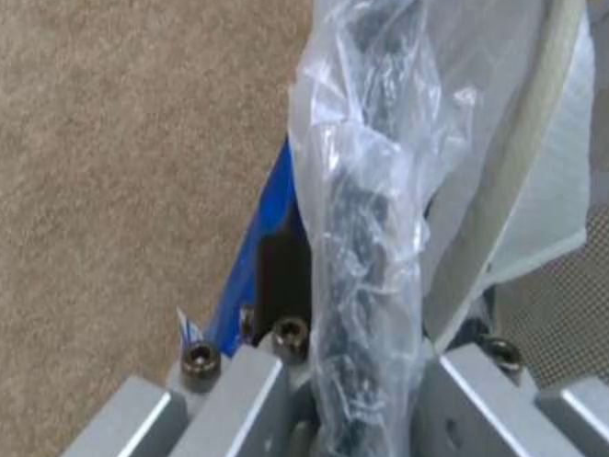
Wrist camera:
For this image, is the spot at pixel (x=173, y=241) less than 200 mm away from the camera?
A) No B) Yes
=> A
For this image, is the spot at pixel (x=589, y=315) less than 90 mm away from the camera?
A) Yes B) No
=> B
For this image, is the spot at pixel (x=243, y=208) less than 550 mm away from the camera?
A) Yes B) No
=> A
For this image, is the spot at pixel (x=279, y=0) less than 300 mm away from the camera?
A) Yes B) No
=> B
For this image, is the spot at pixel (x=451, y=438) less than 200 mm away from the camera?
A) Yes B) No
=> A
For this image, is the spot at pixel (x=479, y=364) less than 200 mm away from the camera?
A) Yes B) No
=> A
